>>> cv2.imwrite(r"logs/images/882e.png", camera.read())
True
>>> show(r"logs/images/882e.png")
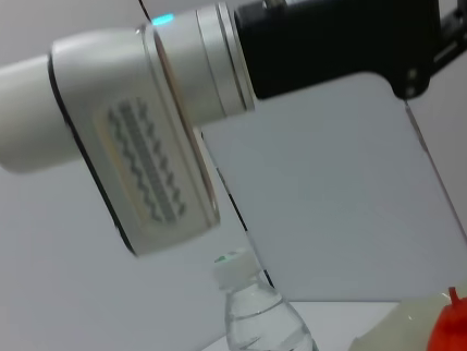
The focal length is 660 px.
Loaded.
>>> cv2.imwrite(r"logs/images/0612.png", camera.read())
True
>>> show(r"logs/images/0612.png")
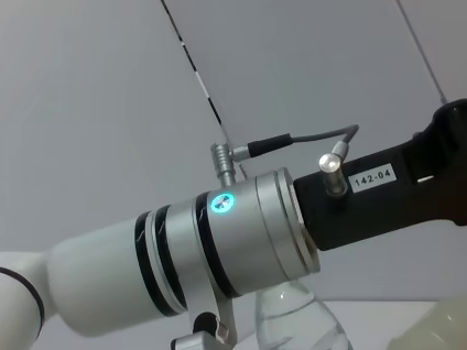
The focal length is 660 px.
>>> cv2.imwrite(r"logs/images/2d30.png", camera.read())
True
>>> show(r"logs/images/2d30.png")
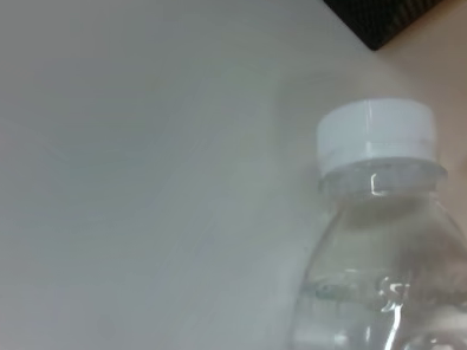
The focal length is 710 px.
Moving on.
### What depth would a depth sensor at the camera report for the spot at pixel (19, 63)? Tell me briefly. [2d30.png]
Maybe 23.0 centimetres.

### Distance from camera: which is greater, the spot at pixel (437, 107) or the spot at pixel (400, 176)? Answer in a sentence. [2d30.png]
That would be the spot at pixel (437, 107).

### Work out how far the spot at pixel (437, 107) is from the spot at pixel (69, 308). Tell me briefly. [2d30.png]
~13.2 centimetres

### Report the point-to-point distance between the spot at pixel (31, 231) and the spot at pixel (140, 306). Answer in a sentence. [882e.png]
I get 18.3 centimetres.

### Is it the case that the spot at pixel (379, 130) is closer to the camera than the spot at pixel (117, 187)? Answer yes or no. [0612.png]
Yes.

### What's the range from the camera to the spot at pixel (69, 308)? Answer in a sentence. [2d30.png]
It's 20.6 centimetres away.

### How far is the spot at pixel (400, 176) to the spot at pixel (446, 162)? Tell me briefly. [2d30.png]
Approximately 4.4 centimetres.

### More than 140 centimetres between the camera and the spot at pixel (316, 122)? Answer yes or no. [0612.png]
No.

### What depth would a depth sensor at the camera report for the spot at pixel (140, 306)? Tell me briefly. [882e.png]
Depth: 92.0 centimetres.

